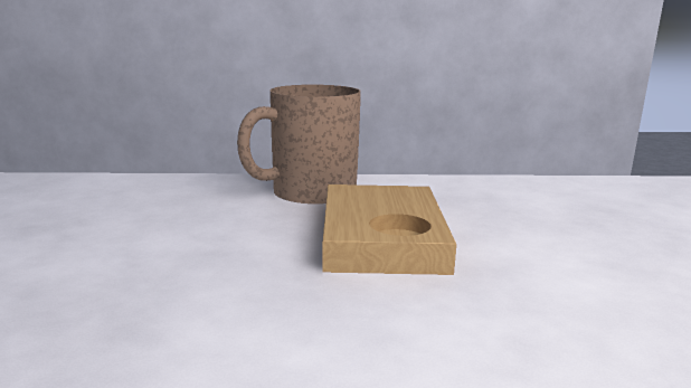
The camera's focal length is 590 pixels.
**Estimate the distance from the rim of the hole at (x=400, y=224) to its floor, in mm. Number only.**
11

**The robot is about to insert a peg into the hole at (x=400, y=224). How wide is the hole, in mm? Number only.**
40

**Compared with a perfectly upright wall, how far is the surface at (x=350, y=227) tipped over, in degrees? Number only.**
90

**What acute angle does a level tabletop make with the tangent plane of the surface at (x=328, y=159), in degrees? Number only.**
89

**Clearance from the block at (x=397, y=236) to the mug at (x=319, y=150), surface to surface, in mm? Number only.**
13

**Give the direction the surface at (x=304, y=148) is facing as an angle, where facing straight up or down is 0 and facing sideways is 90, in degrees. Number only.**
89

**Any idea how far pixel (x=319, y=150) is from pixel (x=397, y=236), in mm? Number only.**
134

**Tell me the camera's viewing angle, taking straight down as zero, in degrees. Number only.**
72

